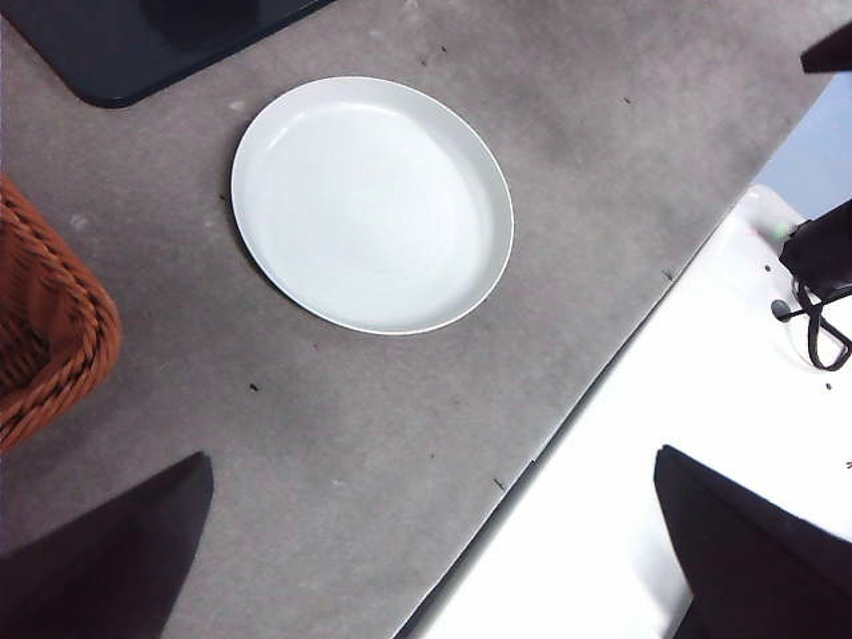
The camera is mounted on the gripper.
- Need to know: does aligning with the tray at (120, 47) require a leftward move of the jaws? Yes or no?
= Yes.
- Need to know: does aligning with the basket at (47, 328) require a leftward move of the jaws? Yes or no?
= Yes.
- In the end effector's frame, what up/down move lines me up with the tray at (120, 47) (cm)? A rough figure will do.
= up: 10
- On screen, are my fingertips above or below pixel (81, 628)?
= Above.
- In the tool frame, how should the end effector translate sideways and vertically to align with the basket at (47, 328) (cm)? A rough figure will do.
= left: 20; down: 4
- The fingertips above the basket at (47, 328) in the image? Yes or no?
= No.
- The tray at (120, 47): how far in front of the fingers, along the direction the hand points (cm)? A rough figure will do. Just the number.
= 31
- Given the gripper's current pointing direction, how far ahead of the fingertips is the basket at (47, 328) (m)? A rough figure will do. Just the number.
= 0.18
